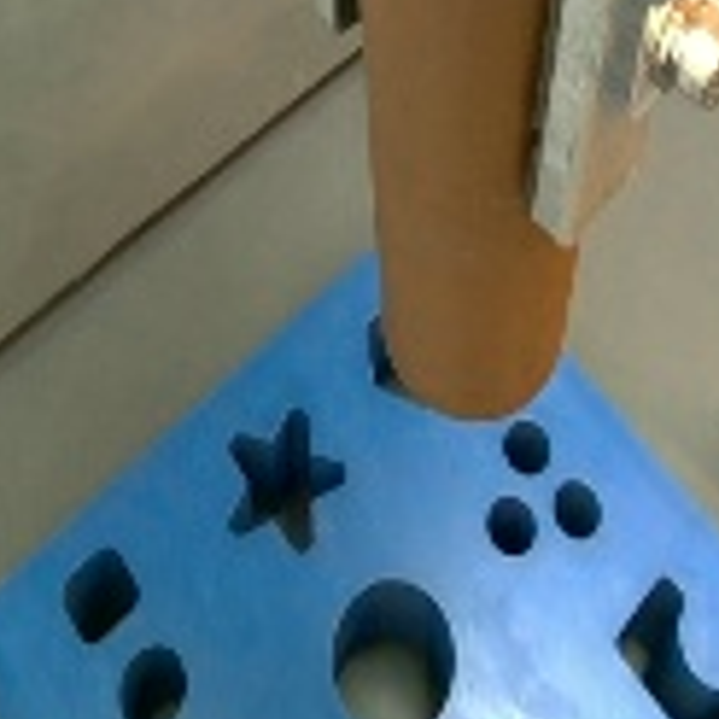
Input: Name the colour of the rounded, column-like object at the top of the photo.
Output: Orange-brown
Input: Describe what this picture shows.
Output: An orange-brown rounded object is held against or just above a blue board with cut-out holes in various shapes, including a star and several circles, on a beige-grey surface.
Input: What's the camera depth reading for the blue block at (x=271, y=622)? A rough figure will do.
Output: about 33 cm
